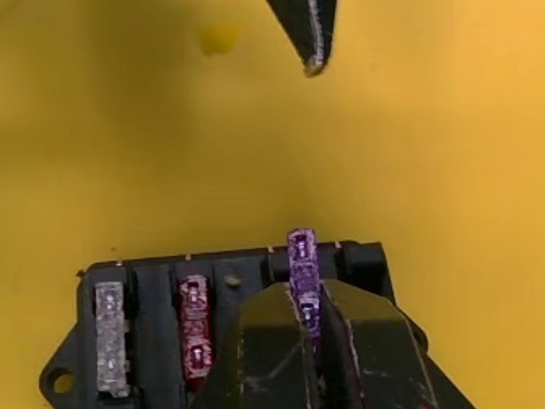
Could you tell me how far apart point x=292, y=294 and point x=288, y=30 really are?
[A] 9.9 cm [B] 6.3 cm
B
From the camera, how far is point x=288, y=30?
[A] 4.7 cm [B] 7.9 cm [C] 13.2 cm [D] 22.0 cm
C
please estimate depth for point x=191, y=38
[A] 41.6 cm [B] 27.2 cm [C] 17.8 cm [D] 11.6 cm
C
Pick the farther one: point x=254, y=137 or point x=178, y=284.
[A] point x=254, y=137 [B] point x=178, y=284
A
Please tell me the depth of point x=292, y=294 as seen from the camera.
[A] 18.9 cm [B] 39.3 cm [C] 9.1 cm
C
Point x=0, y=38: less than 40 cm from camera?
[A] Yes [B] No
A
